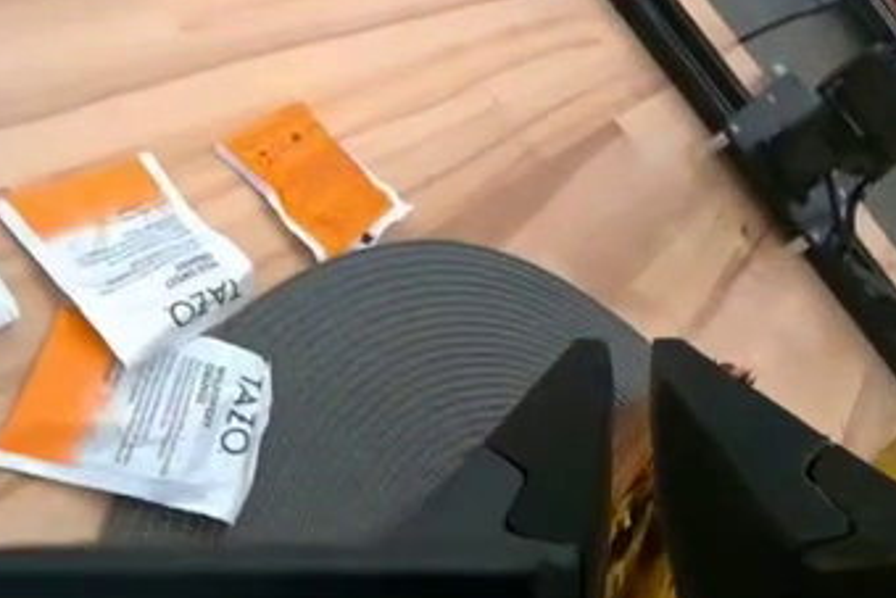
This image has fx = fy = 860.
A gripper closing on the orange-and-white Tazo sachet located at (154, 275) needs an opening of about 3.1 inches.
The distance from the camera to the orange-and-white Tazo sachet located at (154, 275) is 12.4 inches.
